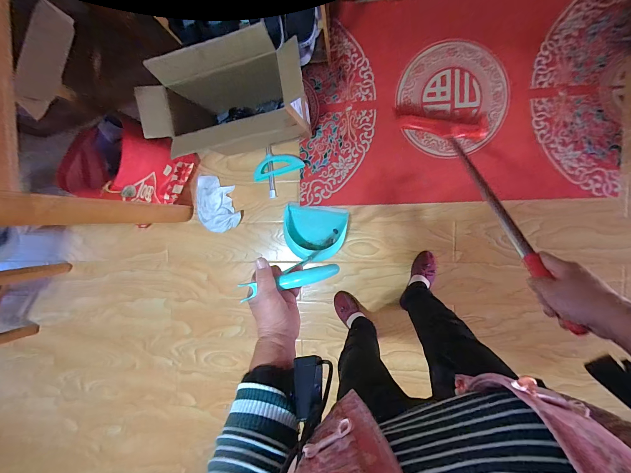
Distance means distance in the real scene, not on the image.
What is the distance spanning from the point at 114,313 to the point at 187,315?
35.5cm

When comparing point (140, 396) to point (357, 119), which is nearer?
point (357, 119)

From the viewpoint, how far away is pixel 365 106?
1.071 m

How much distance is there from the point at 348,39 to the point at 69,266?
1.500 meters

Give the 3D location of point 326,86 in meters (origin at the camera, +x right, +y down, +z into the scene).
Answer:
(0.044, -0.570, 1.066)

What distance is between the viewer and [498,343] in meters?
1.063

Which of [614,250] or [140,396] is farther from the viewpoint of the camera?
[140,396]

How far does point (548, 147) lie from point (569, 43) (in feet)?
1.112

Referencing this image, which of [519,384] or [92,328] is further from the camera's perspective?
[92,328]

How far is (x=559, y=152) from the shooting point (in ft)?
3.276

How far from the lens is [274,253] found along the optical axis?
1162mm

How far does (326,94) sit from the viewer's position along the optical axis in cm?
107.1

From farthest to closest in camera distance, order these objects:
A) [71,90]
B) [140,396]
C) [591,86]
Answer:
[140,396] → [591,86] → [71,90]

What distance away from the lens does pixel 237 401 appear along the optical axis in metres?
0.339

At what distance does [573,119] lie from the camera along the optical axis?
3.212 ft

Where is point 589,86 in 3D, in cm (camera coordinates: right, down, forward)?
(93.6, -51.2, 96.3)

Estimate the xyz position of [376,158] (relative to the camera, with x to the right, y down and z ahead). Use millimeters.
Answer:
(235, -300, 1082)

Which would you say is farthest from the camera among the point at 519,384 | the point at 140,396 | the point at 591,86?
the point at 140,396

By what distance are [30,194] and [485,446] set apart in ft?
2.893

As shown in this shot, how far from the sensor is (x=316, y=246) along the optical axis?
1.140 metres

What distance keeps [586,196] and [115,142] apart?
5.462 ft

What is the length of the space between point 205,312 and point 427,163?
3.576 feet

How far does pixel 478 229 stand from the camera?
1060mm
